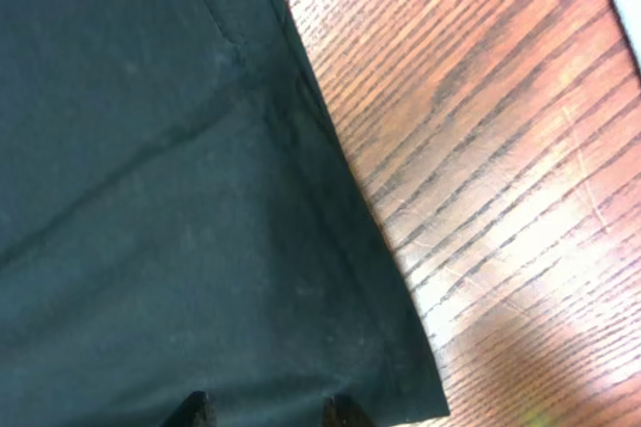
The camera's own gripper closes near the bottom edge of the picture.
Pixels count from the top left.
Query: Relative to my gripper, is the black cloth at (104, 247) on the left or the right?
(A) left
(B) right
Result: A
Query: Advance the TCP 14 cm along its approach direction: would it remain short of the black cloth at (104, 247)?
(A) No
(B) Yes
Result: A
